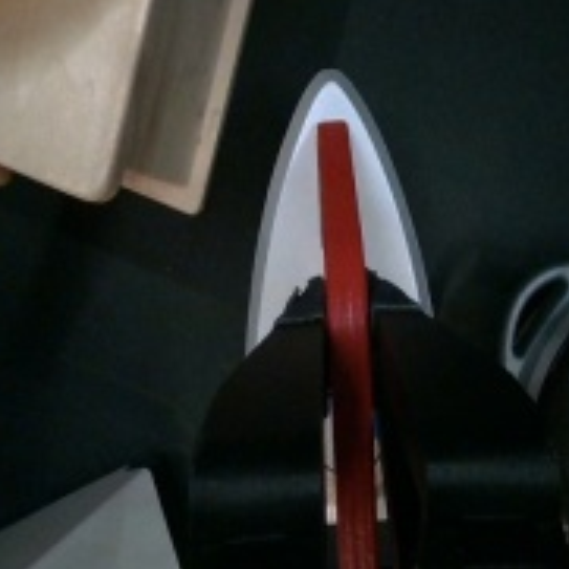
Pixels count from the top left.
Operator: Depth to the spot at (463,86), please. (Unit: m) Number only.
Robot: 0.239
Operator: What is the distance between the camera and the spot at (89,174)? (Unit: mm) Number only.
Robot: 144
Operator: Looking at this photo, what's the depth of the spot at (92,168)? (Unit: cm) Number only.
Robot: 14.4
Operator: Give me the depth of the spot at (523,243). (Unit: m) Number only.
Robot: 0.241
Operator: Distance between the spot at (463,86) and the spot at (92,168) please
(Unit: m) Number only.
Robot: 0.180
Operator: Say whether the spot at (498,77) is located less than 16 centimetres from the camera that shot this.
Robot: no
